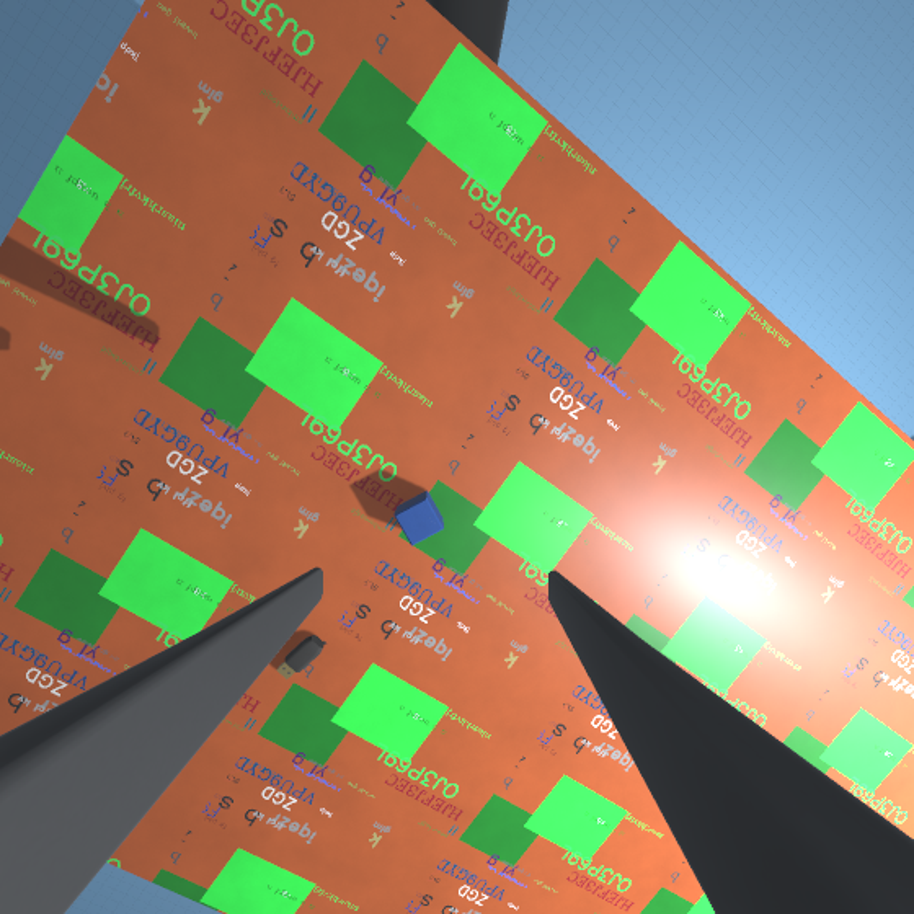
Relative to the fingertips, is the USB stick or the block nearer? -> the block
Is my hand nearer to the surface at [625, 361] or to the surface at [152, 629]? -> the surface at [625, 361]
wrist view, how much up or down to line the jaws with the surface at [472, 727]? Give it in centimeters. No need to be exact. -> down: 20 centimeters
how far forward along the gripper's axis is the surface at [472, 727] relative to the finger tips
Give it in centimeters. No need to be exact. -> roughly 17 centimeters
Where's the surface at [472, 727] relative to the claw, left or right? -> right
